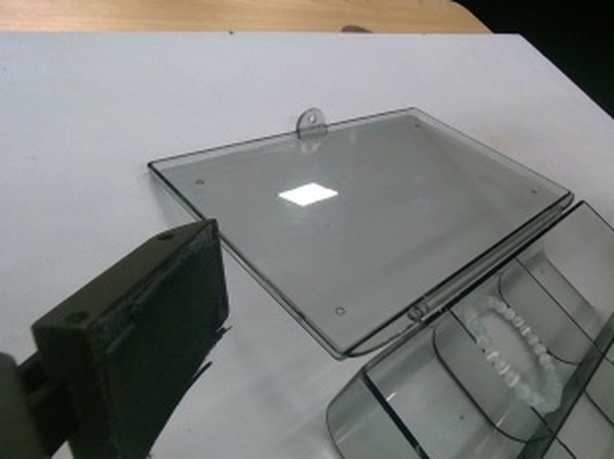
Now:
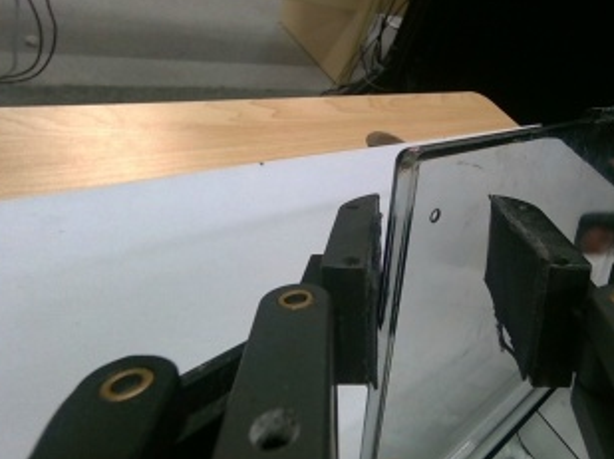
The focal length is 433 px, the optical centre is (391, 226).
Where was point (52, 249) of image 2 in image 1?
out of view
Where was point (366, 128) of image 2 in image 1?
[341, 20]
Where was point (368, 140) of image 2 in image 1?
[343, 30]
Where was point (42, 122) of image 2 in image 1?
out of view
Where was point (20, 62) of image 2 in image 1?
out of view
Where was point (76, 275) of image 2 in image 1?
[28, 112]
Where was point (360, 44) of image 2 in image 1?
out of view
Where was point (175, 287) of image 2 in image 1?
[143, 134]
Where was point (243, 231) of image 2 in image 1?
[214, 92]
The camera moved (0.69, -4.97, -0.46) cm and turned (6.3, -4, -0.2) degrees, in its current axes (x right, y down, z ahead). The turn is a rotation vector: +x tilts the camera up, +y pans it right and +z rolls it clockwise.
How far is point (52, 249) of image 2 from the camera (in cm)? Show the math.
Match in image 1: out of view, so can't triangulate
Depth ≈ 19.9 cm
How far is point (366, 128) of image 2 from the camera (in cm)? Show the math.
Match in image 1: (341, 20)
Lens distortion: small
Corrected for the turn = (341, 20) rotated by (-6.3, 4, 0.2) degrees = (374, 77)
Shift in y = 77 - 128 = -51 px
Pixels from centre = 77 - 226 = -149 px
Depth = (focal length * move down - pixels from centre * move ahead) / shift = (433 * (-4.97) - (-149) * (-0.46)) / (-51) = (-2152.01 - 68.54) / (-51) = -2220.55 / (-51) = 43.5 cm
